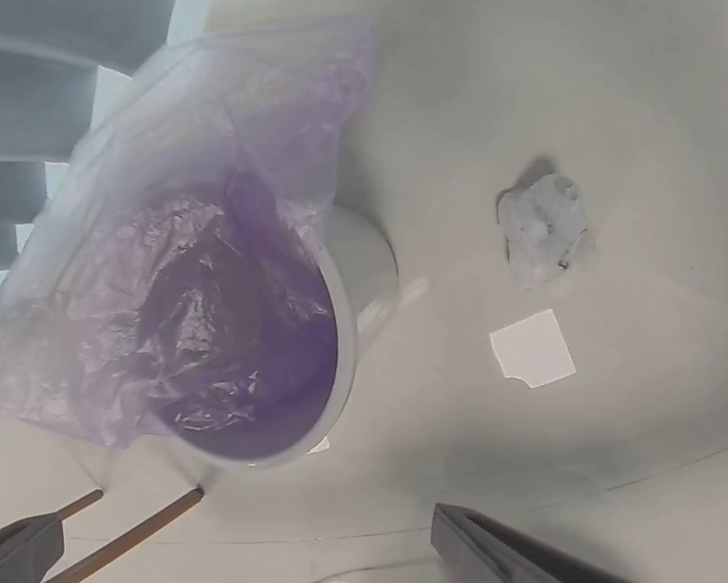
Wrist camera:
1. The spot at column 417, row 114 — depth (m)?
0.428 m
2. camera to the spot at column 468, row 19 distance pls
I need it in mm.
392 mm
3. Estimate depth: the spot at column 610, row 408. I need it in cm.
41.8 cm
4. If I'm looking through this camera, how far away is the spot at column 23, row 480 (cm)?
92.3 cm
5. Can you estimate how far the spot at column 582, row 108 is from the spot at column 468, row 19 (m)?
0.145 m
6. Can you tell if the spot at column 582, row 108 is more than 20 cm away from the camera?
yes
